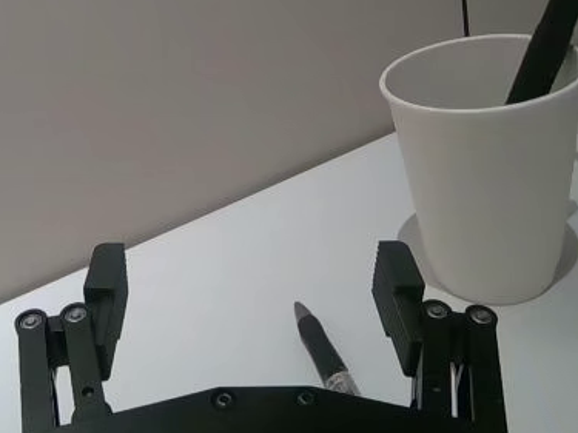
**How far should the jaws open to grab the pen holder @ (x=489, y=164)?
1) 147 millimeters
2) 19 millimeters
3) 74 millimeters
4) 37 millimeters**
3

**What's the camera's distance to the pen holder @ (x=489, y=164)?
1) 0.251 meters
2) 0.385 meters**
1

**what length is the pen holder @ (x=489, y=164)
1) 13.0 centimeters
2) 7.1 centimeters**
1

